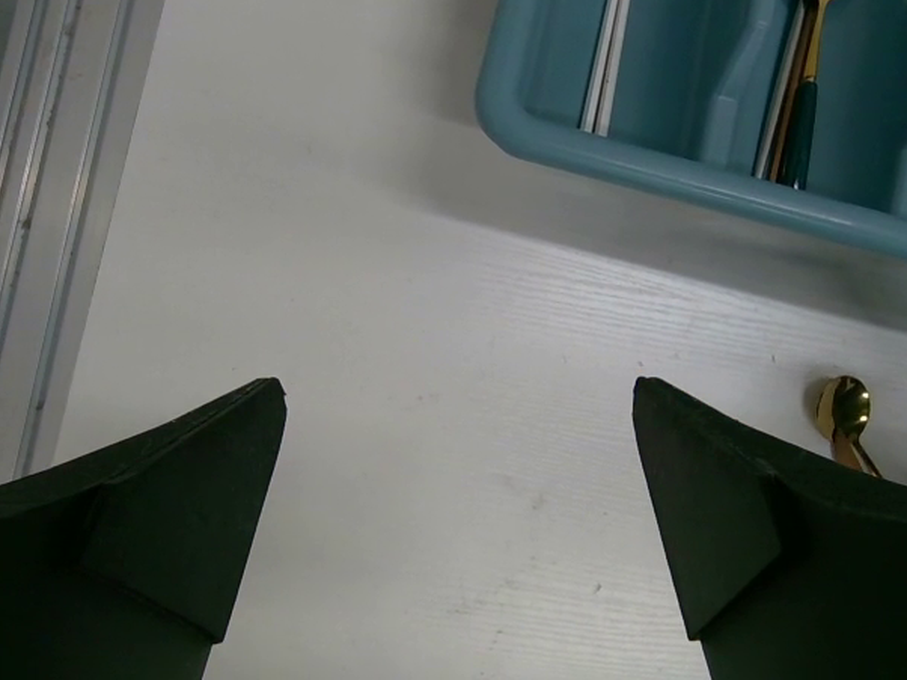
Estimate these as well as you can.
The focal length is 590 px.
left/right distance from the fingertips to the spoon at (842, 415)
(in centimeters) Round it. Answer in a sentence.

The left/right gap between the gripper fingers and the spoon at (842, 415) measures 24 cm right.

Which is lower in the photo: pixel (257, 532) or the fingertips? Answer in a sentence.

In the photo, pixel (257, 532) appears lower than the fingertips.

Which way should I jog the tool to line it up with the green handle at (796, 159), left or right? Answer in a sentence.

Relative to my fingers, the green handle at (796, 159) is on my right.

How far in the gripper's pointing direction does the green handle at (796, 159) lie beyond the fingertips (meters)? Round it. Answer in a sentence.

Ignoring sideways offset, the green handle at (796, 159) is ahead of the fingertips along the tool axis by 0.23 m.

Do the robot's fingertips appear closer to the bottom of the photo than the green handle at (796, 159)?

Yes.

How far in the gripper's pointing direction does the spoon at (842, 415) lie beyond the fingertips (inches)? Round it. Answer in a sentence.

The forward offset of the spoon at (842, 415) from the gripper's fingertips along the gripper's axis is 4 in.

